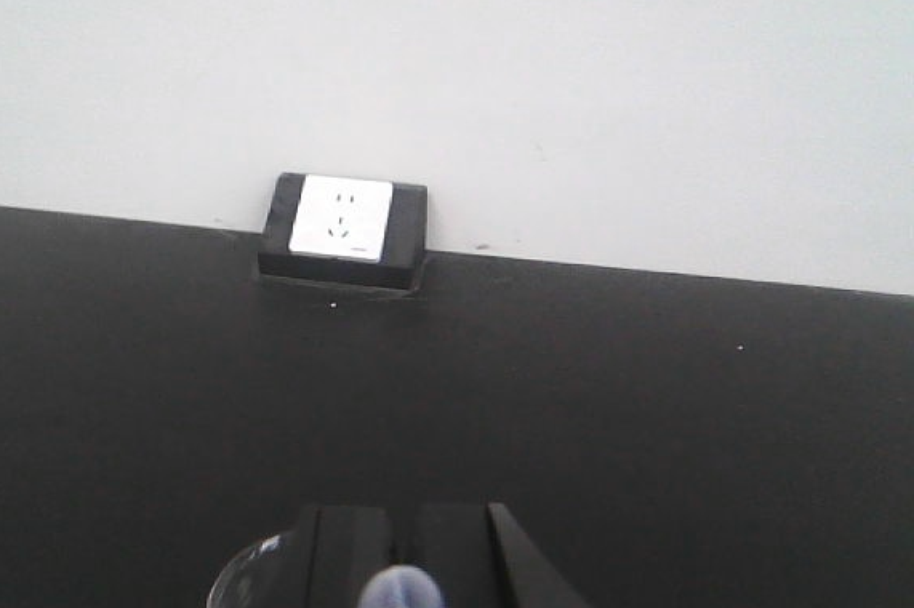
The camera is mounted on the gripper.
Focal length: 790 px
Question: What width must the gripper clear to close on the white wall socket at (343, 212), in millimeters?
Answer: Probably around 85 mm.

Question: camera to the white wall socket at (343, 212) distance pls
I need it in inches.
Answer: Approximately 28.6 in.

